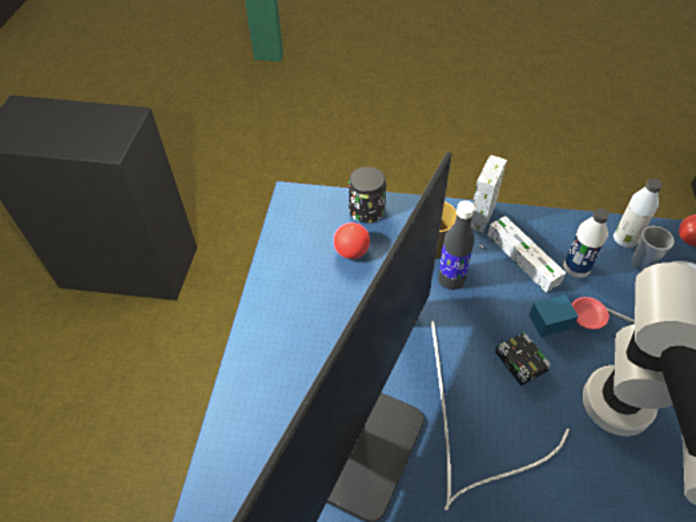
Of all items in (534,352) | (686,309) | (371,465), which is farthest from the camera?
(534,352)

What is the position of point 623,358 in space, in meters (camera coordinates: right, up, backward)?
(0.464, -0.165, -0.994)

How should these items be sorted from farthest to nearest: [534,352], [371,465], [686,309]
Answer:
[534,352]
[371,465]
[686,309]

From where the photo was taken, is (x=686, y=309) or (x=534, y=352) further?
(x=534, y=352)

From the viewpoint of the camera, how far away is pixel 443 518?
101.0cm

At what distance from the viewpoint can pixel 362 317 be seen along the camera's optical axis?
730 mm

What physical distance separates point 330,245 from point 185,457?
0.96m

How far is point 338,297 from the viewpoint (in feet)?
4.23

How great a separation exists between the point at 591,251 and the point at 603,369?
252 millimetres

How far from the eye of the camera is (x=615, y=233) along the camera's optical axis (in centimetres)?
137.2

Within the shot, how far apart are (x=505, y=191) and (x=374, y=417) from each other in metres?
1.72

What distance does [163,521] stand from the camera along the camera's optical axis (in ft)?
5.89

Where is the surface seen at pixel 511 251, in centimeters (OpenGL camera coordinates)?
(36.7, 2.2, -133.2)

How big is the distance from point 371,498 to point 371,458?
0.223 ft

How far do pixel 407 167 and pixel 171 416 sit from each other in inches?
56.62

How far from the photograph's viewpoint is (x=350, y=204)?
4.577 ft

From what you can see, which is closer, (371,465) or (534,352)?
(371,465)

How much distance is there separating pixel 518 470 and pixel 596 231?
1.644 feet

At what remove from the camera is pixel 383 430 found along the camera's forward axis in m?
1.10

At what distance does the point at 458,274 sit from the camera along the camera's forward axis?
1.25 metres

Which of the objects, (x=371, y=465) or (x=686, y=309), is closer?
(x=686, y=309)

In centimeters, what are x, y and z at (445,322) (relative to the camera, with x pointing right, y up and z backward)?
(20.3, -12.9, -124.6)

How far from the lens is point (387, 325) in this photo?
2.929 ft
